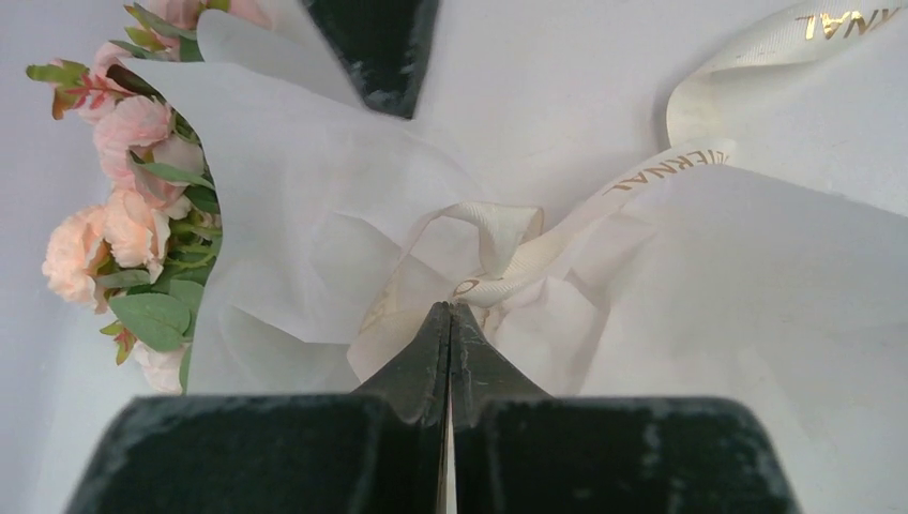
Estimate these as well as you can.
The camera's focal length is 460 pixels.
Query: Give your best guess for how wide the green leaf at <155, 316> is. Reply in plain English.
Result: Best guess: 3.1 cm.
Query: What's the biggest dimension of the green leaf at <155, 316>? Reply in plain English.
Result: About 4.5 cm.
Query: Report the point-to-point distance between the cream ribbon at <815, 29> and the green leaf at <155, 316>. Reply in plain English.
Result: I'd say 37.9 cm.
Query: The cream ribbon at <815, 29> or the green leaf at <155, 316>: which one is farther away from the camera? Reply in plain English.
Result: That's the green leaf.
